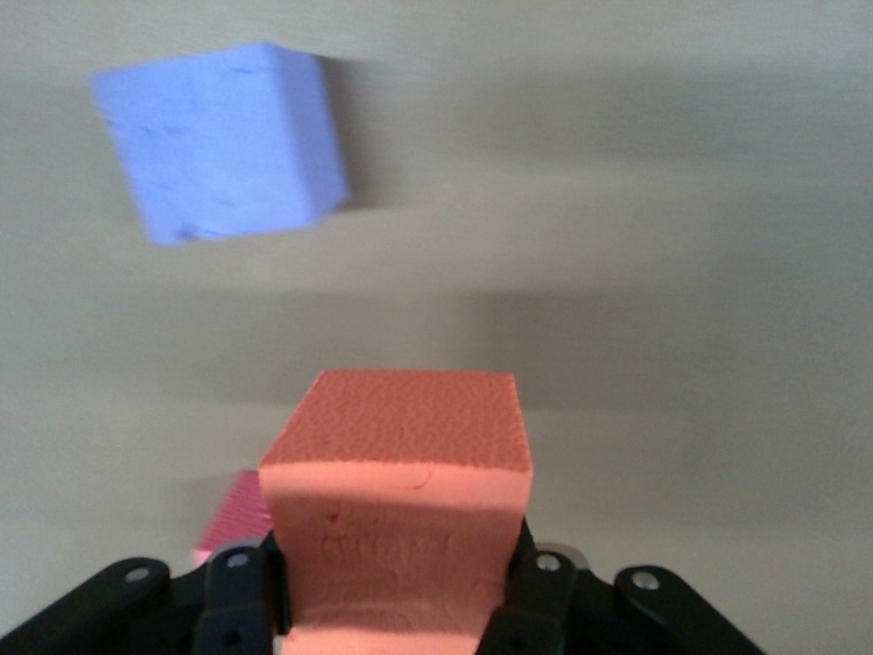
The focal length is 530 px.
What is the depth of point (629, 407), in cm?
27.7
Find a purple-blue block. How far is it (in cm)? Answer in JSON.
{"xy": [225, 139], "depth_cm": 17.5}
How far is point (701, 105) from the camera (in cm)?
21.6
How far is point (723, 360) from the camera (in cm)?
26.4
